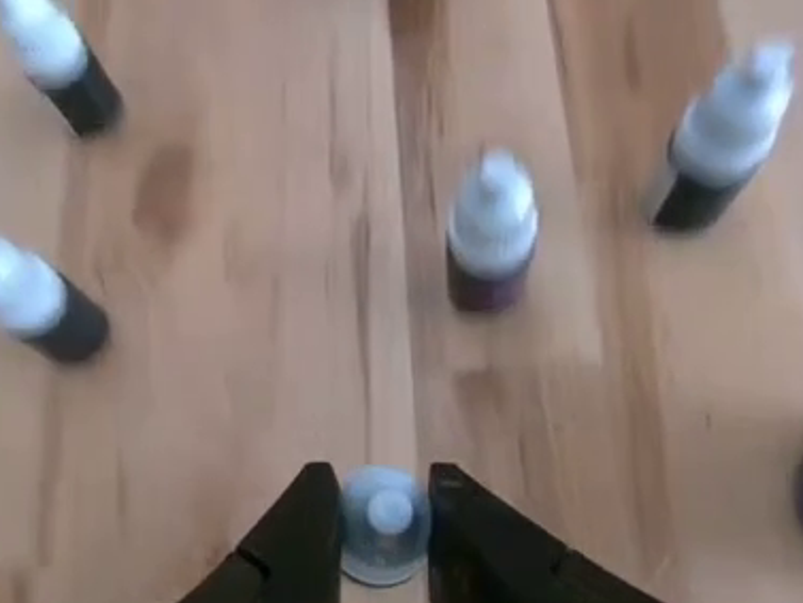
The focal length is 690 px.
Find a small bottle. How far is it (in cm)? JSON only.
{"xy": [18, 288], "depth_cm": 14.6}
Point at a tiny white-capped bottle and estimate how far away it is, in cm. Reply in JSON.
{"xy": [64, 71], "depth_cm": 17.8}
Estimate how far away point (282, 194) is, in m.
0.185
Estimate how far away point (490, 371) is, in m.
0.160
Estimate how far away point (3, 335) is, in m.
0.185
